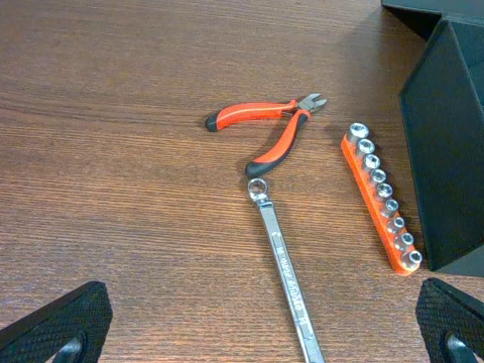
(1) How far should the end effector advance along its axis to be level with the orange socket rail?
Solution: 13.9cm
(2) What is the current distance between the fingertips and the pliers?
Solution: 20.5cm
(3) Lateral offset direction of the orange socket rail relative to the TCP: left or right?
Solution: right
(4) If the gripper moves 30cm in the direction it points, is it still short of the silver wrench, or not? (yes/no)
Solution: no
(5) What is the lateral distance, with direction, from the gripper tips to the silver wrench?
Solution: left: 0.6cm
